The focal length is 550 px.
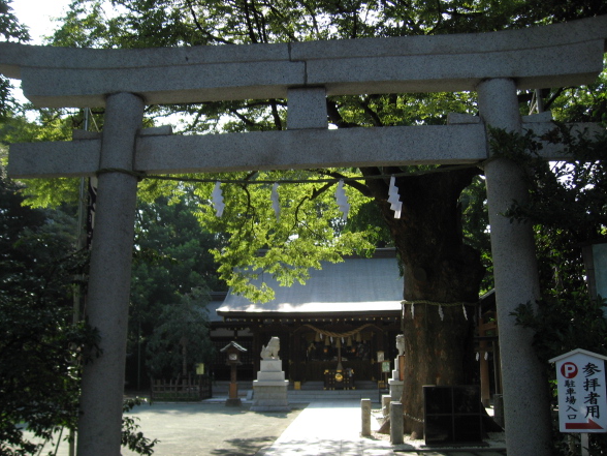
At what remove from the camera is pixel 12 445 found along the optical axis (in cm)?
482

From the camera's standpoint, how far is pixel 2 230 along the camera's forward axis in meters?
22.8

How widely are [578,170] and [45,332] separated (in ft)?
16.7

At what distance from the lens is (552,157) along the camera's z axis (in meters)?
5.39

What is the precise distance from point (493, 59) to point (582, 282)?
2488mm

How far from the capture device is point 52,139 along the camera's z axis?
11.1 meters

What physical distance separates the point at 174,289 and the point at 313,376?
378 inches

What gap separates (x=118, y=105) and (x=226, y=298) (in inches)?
873

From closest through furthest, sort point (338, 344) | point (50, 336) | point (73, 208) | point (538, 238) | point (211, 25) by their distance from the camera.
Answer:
1. point (50, 336)
2. point (538, 238)
3. point (211, 25)
4. point (338, 344)
5. point (73, 208)

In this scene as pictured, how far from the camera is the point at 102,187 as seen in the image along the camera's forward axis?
5.59m

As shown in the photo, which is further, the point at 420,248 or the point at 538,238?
the point at 420,248

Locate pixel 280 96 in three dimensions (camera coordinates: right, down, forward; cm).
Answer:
(-25, -143, 600)

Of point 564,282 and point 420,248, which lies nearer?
point 564,282

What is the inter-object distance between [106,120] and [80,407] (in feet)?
9.49

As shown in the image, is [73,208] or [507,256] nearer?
[507,256]

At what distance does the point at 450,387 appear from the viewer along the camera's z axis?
9940mm

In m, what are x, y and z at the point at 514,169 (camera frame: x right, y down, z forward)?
(2.07, -0.58, 5.40)

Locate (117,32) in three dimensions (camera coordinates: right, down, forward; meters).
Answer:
(-3.32, -3.47, 9.76)

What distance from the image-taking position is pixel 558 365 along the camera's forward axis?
434 centimetres

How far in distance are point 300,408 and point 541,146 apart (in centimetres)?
1587

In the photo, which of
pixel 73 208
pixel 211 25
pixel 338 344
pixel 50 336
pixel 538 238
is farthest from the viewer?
pixel 73 208

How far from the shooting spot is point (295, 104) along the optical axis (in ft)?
18.8

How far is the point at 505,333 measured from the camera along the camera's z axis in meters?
5.16
